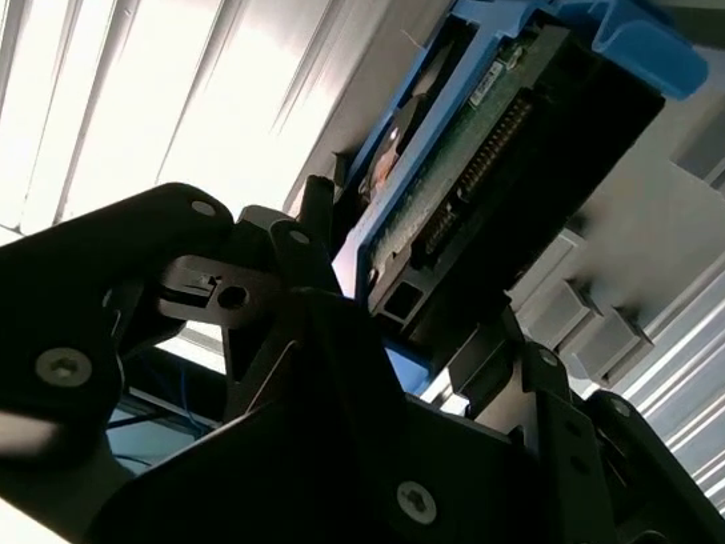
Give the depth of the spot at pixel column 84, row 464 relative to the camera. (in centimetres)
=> 7 centimetres from the camera.
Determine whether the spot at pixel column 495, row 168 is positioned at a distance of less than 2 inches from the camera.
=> No
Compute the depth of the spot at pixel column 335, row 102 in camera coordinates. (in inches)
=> 9 inches from the camera.
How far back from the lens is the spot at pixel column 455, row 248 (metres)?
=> Close to 0.11 metres.
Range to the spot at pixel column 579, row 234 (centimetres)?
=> Somewhere near 26 centimetres.
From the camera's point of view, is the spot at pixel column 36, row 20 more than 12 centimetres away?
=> Yes
